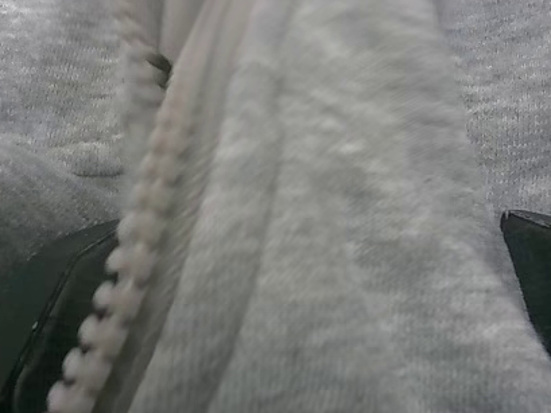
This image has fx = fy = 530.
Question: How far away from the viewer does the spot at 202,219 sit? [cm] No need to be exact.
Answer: roughly 6 cm

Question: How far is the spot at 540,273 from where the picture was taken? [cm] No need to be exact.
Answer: roughly 9 cm

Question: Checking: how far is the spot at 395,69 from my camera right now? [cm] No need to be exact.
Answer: roughly 8 cm

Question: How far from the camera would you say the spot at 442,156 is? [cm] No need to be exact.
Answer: roughly 8 cm

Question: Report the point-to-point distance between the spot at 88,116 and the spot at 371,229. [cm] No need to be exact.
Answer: roughly 5 cm

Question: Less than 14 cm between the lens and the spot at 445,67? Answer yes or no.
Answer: yes

